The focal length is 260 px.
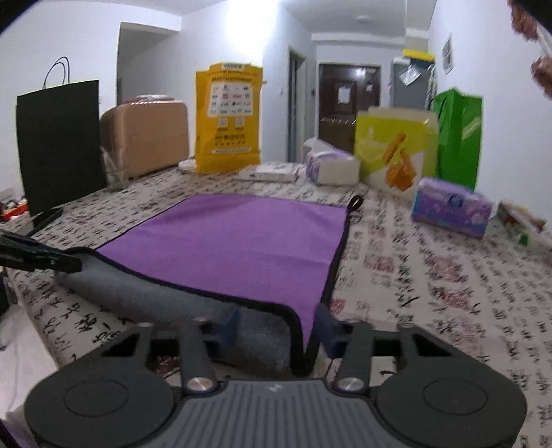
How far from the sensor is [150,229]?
1.065ft

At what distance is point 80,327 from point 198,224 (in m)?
0.213

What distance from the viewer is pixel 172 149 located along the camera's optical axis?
2.496ft

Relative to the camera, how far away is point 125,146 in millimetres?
578

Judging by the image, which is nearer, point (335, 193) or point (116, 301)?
point (116, 301)

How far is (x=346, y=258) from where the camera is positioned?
0.270 meters

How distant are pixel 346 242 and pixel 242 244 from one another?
4.94 inches

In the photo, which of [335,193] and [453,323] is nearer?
[453,323]

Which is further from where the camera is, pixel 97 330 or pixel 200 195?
pixel 200 195

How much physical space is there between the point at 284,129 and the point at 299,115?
654mm

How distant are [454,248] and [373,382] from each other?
257 millimetres

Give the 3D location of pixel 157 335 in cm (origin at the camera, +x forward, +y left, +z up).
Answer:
(7.9, 4.2, -3.0)

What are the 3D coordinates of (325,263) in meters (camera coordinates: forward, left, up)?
(0.255, -0.048, -0.015)

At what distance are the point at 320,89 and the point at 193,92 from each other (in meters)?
2.515

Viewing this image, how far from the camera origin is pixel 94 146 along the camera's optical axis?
515mm

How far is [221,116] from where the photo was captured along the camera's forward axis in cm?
57.9

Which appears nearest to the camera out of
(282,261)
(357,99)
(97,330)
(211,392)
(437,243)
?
(211,392)

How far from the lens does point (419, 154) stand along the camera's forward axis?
426mm

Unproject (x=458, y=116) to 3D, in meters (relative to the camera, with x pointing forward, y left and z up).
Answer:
(0.391, -0.385, 0.281)

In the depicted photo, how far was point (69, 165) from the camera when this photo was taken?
0.470 meters

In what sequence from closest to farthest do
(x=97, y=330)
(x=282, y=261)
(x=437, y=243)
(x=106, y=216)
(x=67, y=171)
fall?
(x=97, y=330) → (x=282, y=261) → (x=437, y=243) → (x=106, y=216) → (x=67, y=171)

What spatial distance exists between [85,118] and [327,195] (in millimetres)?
644

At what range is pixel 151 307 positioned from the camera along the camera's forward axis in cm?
17.1
